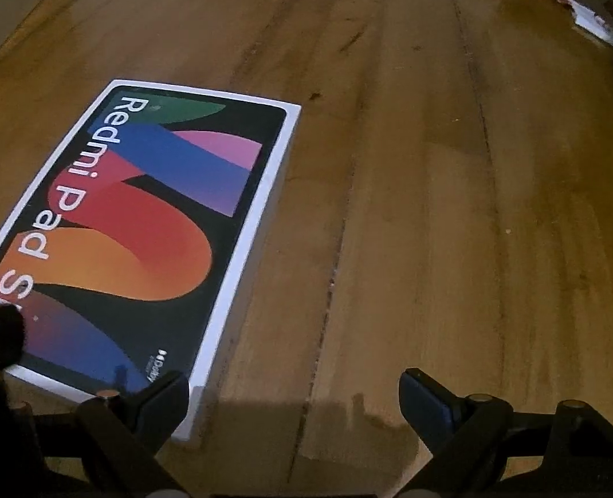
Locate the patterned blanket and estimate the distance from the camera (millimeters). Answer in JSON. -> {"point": null, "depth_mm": null}
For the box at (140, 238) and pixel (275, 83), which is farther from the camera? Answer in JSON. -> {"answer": "pixel (275, 83)"}
